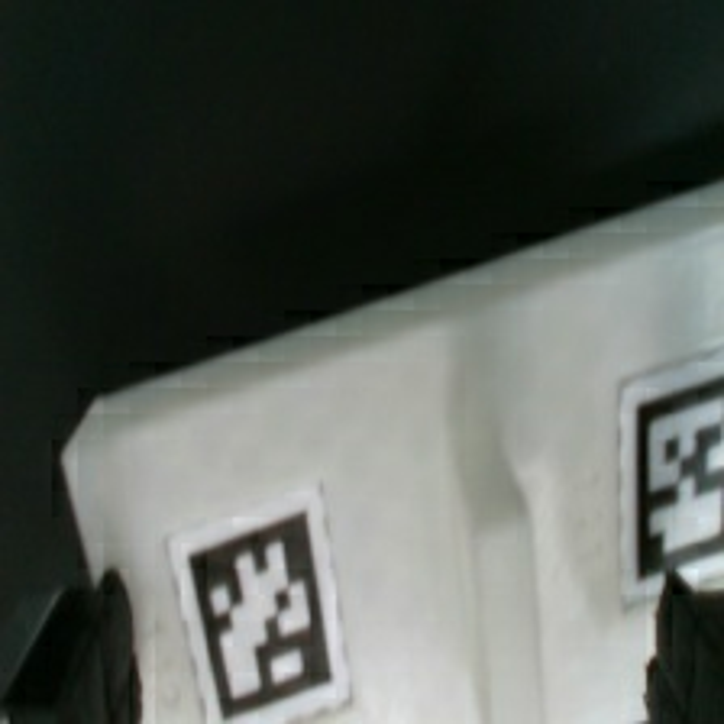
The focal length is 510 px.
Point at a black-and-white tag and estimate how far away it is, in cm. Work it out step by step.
Location: (260, 606)
Edge pixels: (188, 627), (334, 598)
Apparent size = sqrt((334 - 188)^2 + (627 - 598)^2) = 149 px
Actual size: about 2.5 cm
Distance from the camera = focal length * actual size / apparent size = 510 * 2.5 / 149 = 8.6 cm
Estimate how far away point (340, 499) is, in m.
0.09
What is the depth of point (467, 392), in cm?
8.2
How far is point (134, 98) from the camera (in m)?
0.08
